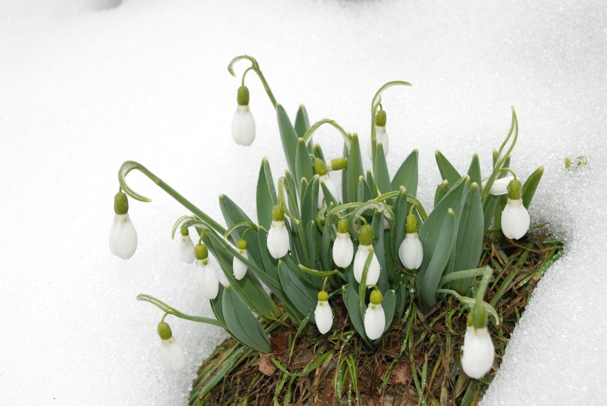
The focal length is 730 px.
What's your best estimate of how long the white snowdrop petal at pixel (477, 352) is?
1.7 cm.
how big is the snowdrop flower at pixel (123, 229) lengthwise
2.7 cm.
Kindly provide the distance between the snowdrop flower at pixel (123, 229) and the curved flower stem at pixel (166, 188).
2.5 cm.
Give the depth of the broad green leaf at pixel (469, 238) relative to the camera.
31.5 cm.
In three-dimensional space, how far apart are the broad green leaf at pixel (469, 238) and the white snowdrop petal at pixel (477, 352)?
7.3 cm.
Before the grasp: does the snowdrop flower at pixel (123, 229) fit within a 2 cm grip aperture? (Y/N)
Y.
